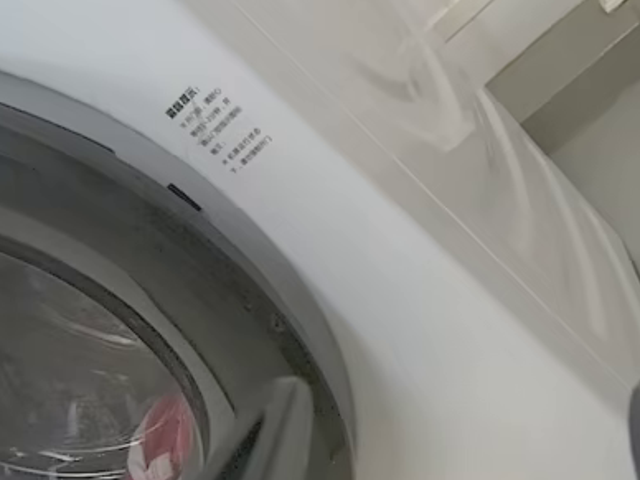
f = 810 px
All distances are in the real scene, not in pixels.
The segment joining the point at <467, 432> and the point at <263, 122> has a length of 24 centimetres.
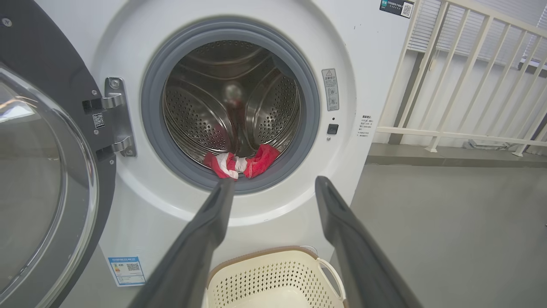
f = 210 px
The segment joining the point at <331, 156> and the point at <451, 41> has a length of 149 centimetres.
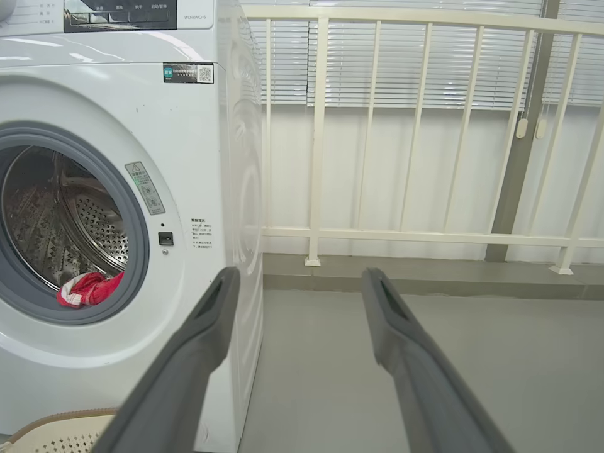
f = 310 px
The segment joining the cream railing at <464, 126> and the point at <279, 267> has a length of 102 centimetres.
